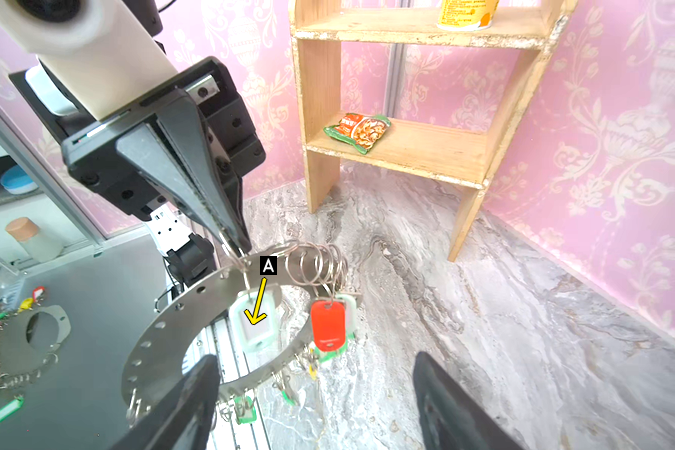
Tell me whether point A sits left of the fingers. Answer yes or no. Yes.
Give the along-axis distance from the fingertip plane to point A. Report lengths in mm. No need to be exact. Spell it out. Thirty millimetres.
